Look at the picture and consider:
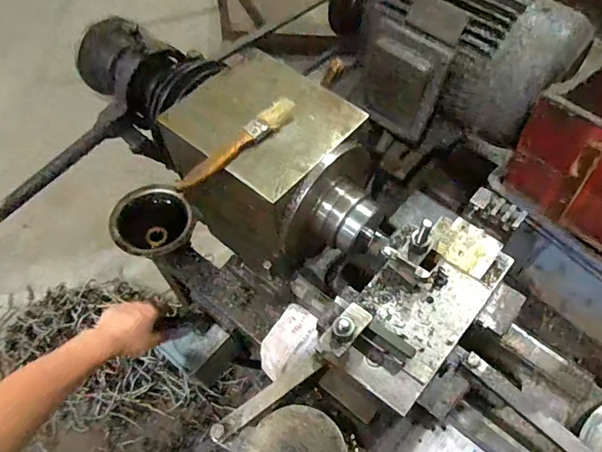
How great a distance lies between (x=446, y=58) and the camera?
1.934ft

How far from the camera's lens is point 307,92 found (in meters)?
0.492

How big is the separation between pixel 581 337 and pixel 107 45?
79.5 centimetres

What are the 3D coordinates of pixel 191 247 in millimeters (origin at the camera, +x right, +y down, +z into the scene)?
(-182, 40, 738)

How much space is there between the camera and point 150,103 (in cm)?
60.5

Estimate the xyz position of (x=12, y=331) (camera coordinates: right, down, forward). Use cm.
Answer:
(-91.0, 33.9, 139.2)

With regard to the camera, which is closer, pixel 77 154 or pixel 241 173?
pixel 241 173

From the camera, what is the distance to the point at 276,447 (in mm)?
420

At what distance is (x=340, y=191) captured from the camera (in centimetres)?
48.9

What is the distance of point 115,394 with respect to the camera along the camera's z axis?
126.9 centimetres

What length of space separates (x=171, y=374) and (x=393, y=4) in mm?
1120

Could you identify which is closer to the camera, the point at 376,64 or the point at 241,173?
the point at 241,173

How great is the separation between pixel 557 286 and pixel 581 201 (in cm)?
16.8

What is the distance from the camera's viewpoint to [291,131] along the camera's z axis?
18.83 inches

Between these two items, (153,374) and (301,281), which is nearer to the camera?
(301,281)

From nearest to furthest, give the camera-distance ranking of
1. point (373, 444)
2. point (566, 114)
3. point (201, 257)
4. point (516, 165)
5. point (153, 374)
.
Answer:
point (373, 444) → point (566, 114) → point (516, 165) → point (201, 257) → point (153, 374)

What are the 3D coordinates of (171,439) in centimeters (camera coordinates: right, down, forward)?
(-37.6, 62.4, 122.7)

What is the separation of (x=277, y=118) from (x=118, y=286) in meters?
1.144

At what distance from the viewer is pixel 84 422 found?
1.260 m

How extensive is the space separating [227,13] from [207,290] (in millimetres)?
1503

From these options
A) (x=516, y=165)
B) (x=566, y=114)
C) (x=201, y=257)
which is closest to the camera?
(x=566, y=114)

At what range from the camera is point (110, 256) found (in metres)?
1.627

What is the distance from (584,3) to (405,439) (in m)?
1.274
